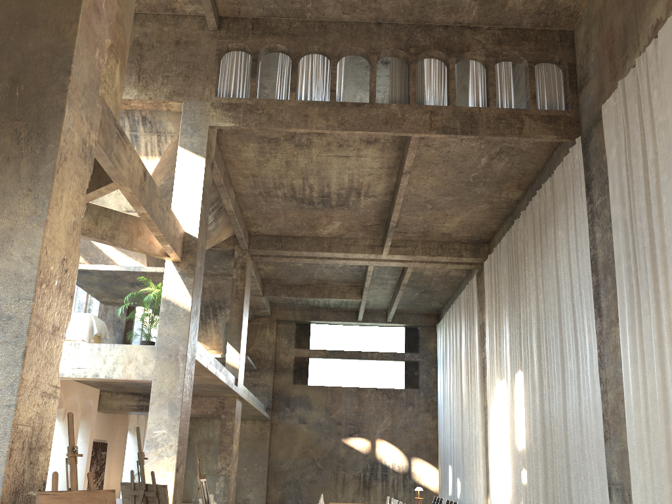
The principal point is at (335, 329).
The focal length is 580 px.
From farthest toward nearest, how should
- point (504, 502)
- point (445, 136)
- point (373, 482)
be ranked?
1. point (373, 482)
2. point (504, 502)
3. point (445, 136)

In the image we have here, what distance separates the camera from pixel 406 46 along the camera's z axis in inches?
506

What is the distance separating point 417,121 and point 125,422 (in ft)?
46.7

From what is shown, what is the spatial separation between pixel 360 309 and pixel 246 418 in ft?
23.8

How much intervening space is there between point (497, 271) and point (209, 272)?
1061 cm

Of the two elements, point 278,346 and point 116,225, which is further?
point 278,346

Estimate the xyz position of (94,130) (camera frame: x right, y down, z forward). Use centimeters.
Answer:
(-219, -181, 524)

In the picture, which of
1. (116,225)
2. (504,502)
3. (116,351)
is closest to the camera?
(116,225)

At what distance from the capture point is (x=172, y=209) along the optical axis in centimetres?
1188

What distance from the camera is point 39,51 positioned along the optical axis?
4795 mm

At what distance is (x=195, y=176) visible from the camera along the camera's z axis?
12052 mm

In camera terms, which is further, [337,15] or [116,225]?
[337,15]

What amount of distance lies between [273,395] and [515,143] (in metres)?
17.6

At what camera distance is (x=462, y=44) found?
12880mm

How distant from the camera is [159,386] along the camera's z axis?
1102 cm

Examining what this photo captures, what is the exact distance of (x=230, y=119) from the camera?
40.6ft

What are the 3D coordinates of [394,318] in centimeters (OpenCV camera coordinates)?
(286, -56, 2841)

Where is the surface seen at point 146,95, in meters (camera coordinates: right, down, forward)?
(-4.10, -5.08, 12.48)

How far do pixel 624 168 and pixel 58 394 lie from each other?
31.6 ft

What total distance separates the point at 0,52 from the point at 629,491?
10.6m

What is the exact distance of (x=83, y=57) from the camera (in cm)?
495

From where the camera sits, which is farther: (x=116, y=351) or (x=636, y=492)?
(x=116, y=351)

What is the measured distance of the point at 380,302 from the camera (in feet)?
88.2
